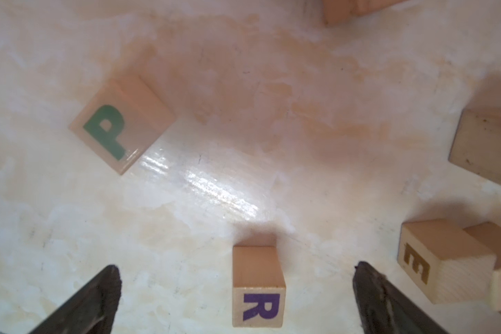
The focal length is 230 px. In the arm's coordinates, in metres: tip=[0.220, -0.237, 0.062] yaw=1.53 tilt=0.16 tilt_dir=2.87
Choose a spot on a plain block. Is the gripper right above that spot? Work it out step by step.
Plain block: at (497, 150)
Where the gripper would land: (229, 204)
Offset right in the picture ≈ 0.130 m
Offset up in the picture ≈ 0.039 m
Picture right, in the arm's axes = (cos(yaw), sin(yaw)) = (cos(1.53), sin(1.53)) = (0.041, 0.999)
Picture up, in the arm's axes = (-sin(yaw), cos(yaw)) = (-0.999, 0.041)
Move = offset right * picture right + offset up * picture up = 0.130 * (0.041, 0.999) + 0.039 * (-0.999, 0.041) = (-0.034, 0.131) m
New position = tip + move = (0.220, -0.237) + (-0.034, 0.131) = (0.186, -0.106) m
Length of the move = sqrt((-0.034)^2 + 0.131^2) = 0.135 m
Lined up (within 0.02 m)? 0.135 >= 0.02, so no
